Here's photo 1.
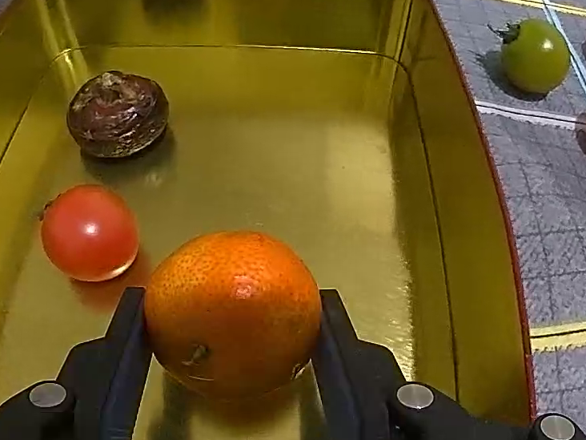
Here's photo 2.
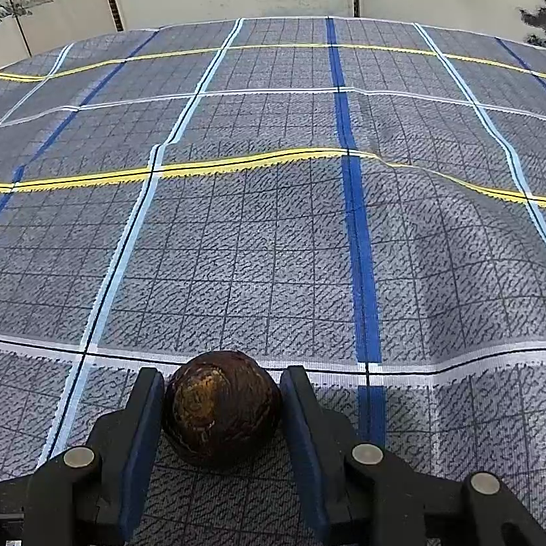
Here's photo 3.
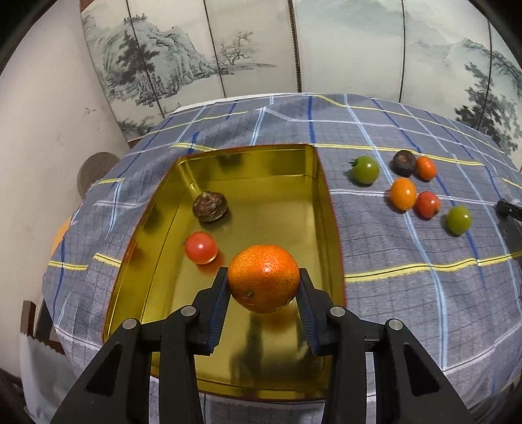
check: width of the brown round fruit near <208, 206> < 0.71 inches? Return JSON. {"estimate": false}
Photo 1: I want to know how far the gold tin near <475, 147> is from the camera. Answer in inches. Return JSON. {"estimate_in": 5.2}
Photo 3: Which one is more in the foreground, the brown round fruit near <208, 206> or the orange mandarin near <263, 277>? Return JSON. {"estimate": "orange mandarin"}
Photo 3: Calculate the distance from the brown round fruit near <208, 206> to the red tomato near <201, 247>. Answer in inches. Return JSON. {"estimate_in": 2.1}
